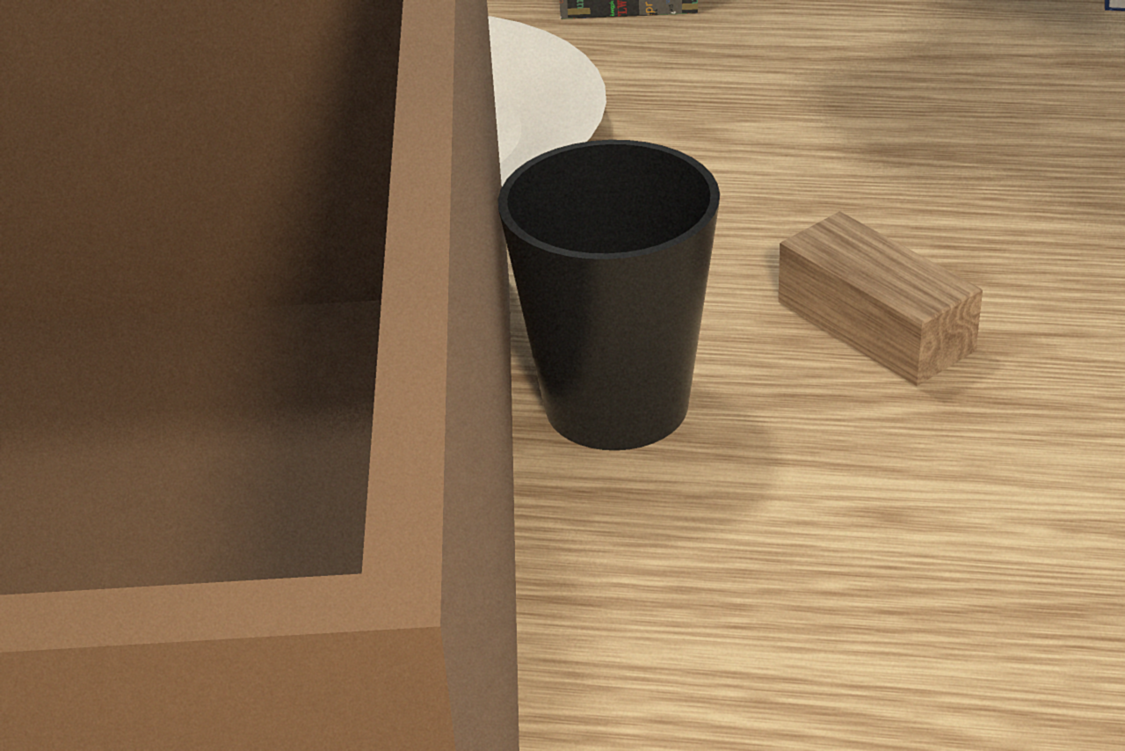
checking depth order, the spot at x=491, y=12 or the cup near x=612, y=304 nearer the camera?

cup near x=612, y=304

distance camera the block near x=879, y=297
I need it in mm.

642

is the spot at x=1010, y=601 closer than 260 mm to the camera

No

In terms of distance from the camera, by what margin does the spot at x=816, y=152 exceed the spot at x=821, y=288? I need it in mm.

107

The spot at x=491, y=12 and the spot at x=821, y=288: distance? I need it in mm.

291

